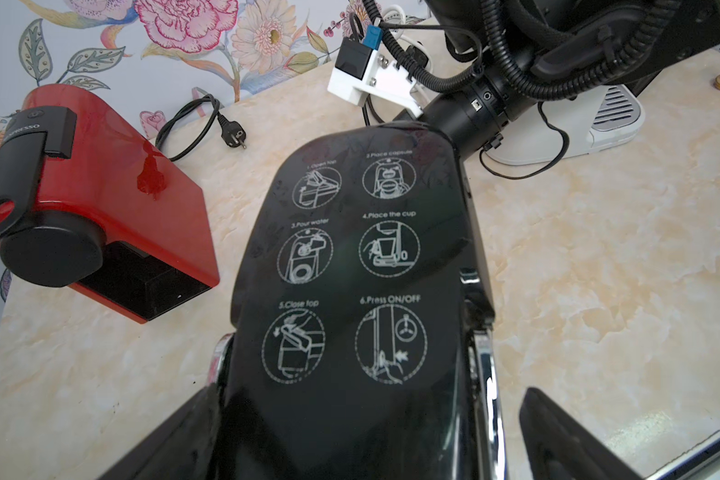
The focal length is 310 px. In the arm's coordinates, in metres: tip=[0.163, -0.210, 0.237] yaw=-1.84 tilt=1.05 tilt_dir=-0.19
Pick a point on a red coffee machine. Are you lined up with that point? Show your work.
Red coffee machine: pixel (118, 193)
Going straight down, the gripper lands at: (406, 432)
Error right in the picture ≈ -0.261 m
Error up in the picture ≈ 0.185 m
Picture right, in the arm's axes = (cos(yaw), sin(yaw)) = (cos(-1.84), sin(-1.84)) = (-0.266, -0.964)
Picture up, in the arm's axes = (-sin(yaw), cos(yaw)) = (0.964, -0.266)
Move = error right × picture right + error up × picture up = -0.261 × (-0.266, -0.964) + 0.185 × (0.964, -0.266) = (0.248, 0.202) m
New position = tip + move = (0.163, -0.210) + (0.248, 0.202) = (0.411, -0.008) m
Length of the move = √(0.248² + 0.202²) = 0.320 m
Lined up (within 0.02 m)? 0.320 ≥ 0.02, so no
